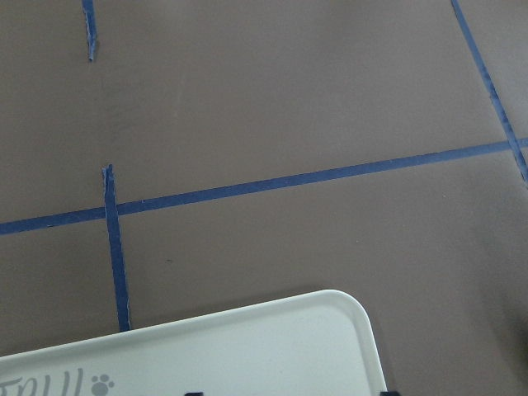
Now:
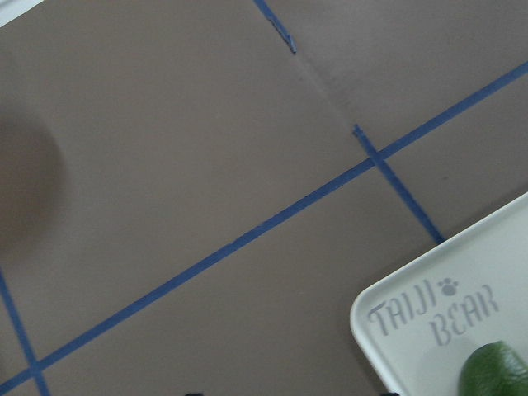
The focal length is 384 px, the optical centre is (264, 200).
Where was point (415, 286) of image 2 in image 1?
[65, 372]
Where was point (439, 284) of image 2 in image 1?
[93, 378]
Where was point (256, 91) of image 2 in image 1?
[24, 81]
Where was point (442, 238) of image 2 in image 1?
[128, 326]
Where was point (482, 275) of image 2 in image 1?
[145, 385]
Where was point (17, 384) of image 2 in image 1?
out of view
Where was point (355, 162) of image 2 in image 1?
[84, 205]
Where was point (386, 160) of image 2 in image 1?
[120, 217]
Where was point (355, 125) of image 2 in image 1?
[109, 166]
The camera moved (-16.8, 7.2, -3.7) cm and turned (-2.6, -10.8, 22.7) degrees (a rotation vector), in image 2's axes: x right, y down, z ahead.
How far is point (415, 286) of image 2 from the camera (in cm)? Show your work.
In image 1: (65, 372)
Lens distortion: small
With the camera's turn undone = (65, 372) rotated by (2.6, 10.8, -22.7) degrees = (221, 387)
Disparity in x = 221 - 415 = -194 px
Pixels from centre = 221 - 264 = -43 px
Depth = (focal length · move right - pixels from centre · move ahead) / disparity = (384 · (-16.8) - (-43) · (-3.7)) / (-194) = (-6451.2 - 159.1) / (-194) = -6610.3 / (-194) = 34.1 cm
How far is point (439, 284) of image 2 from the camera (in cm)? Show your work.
In image 1: (93, 378)
Lens distortion: small
With the camera's turn undone = (93, 378) rotated by (2.6, 10.8, -22.7) degrees = (246, 385)
Disparity in x = 246 - 439 = -193 px
Pixels from centre = 246 - 264 = -18 px
Depth = (focal length · move right - pixels from centre · move ahead) / disparity = (384 · (-16.8) - (-18) · (-3.7)) / (-193) = (-6451.2 - 66.6) / (-193) = -6517.8 / (-193) = 33.8 cm
